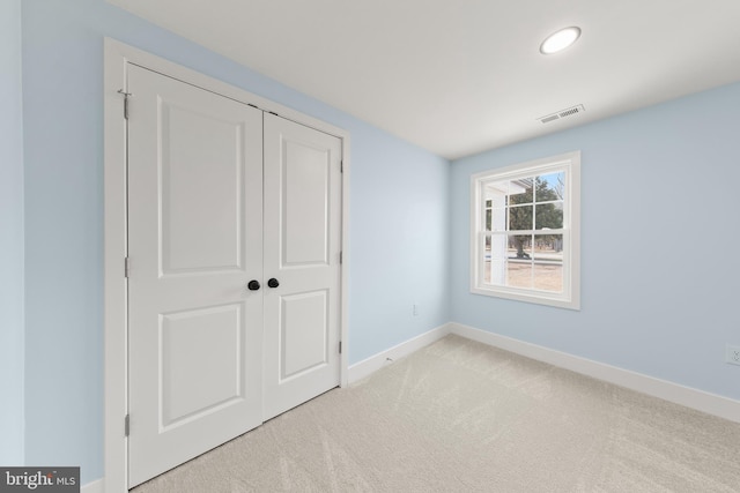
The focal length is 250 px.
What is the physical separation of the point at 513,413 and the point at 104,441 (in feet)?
8.11

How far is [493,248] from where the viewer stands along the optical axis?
3.33 meters

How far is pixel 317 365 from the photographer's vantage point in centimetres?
209

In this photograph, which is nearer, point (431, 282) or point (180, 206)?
point (180, 206)

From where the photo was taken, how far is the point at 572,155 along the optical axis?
2.52 m

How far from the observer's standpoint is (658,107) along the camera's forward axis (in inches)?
82.4

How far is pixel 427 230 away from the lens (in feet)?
10.6

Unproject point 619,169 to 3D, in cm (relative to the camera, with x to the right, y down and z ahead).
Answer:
(226, -70, 228)

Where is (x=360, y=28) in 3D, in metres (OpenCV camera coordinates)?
(-0.05, -1.19, 1.37)

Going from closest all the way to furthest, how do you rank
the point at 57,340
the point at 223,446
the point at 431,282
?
the point at 57,340, the point at 223,446, the point at 431,282

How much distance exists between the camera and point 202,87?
150 cm

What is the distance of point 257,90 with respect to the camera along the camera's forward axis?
173 centimetres

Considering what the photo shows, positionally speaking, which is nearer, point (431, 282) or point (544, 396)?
point (544, 396)

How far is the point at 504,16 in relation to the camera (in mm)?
1293

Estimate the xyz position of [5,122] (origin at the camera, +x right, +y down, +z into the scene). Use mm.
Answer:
(-1313, -445, 907)

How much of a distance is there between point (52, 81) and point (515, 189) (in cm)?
382

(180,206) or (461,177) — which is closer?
(180,206)

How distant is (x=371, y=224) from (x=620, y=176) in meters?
2.30

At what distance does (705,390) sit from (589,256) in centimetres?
121

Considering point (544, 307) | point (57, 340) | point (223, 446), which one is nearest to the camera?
point (57, 340)

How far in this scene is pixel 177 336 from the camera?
142 cm

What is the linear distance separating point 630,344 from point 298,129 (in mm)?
3361

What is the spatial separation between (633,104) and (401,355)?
3100 mm
